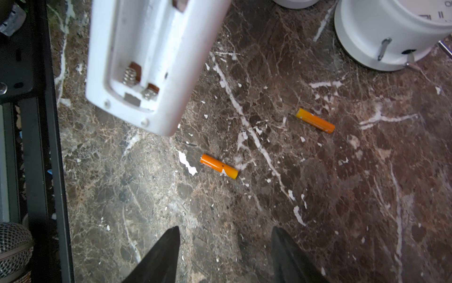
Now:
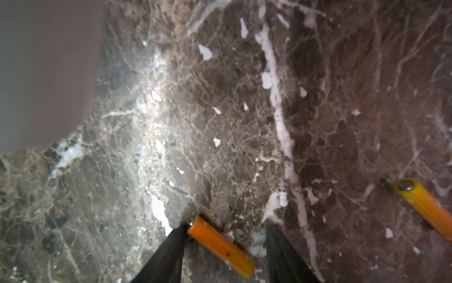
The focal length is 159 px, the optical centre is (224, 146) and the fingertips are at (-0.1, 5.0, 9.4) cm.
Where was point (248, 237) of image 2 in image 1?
[233, 160]
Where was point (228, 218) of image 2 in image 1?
[220, 153]
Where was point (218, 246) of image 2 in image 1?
[216, 163]
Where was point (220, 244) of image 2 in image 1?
[217, 162]
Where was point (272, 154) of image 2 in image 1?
[233, 115]
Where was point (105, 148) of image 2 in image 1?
[151, 133]
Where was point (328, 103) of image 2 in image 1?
[252, 86]
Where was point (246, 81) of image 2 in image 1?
[213, 86]
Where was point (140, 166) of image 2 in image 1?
[170, 137]
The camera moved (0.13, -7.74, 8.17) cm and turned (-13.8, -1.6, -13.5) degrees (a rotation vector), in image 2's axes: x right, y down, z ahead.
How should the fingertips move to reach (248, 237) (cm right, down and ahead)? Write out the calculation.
In image 1: (233, 160)
Lens distortion: small
Corrected for the turn = (233, 160) rotated by (13.8, 1.6, 13.5) degrees = (239, 124)
Parallax in y = 124 − 237 = -113 px
Pixels from centre = 124 − 146 = -22 px
Depth = (focal length × move down − pixels from centre × move ahead) / parallax = (159 × (-7.74) − (-22) × 8.17) / (-113) = (-1230.66 − (-179.74)) / (-113) = -1050.92 / (-113) = 9.3 cm
Right of the camera ≈ 1.4 cm
Down from the camera ≈ 5.0 cm
From the fingertips = (right, down, depth) − fingertips = (1.4, 5.0, 9.3) − (-0.1, 5.0, 9.4) = (1.5, 0.0, -0.1) cm
Between the fingers? yes
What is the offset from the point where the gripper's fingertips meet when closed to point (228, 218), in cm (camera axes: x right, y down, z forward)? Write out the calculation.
In image 1: (220, 153)
Lens distortion: small
Corrected for the turn = (220, 153) rotated by (13.8, 1.6, 13.5) degrees = (227, 114)
Parallax in y = 114 − 218 = -104 px
Pixels from centre = 114 − 146 = -32 px
Depth = (focal length × move down − pixels from centre × move ahead) / parallax = (159 × (-7.74) − (-32) × 8.17) / (-104) = (-1230.66 − (-261.44)) / (-104) = -969.22 / (-104) = 9.3 cm
Right of the camera ≈ 0.3 cm
Down from the camera ≈ 3.9 cm
From the fingertips = (right, down, depth) − fingertips = (0.3, 3.9, 9.3) − (-0.1, 5.0, 9.4) = (0.4, -1.1, -0.1) cm
Between the fingers? maybe
